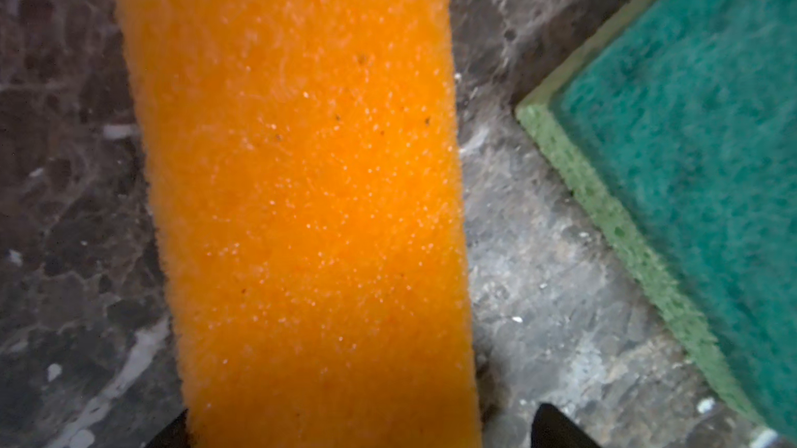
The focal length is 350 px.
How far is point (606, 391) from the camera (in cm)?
10.9
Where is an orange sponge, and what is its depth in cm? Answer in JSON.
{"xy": [289, 57], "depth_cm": 7.7}
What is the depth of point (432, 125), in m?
0.079
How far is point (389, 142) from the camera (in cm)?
8.0
